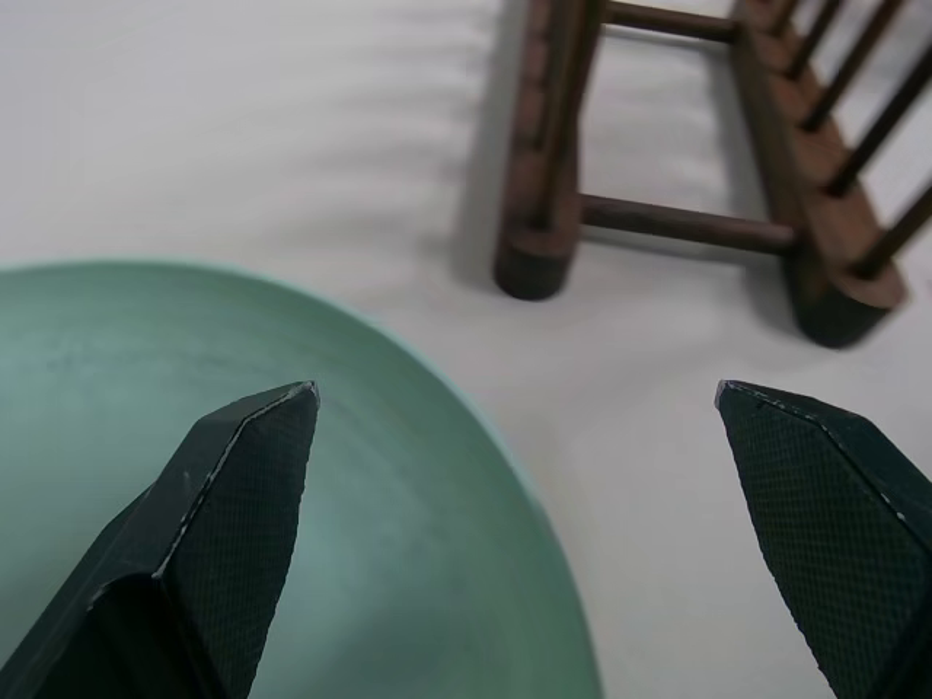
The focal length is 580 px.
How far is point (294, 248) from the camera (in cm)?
17.0
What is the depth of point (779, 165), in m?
0.21
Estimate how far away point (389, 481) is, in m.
0.13
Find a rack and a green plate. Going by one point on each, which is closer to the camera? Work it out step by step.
Rack: at (672, 227), depth ≈ 18.8 cm
Green plate: at (409, 479), depth ≈ 12.8 cm
Depths: 12.8 < 18.8
Closer to the camera: green plate
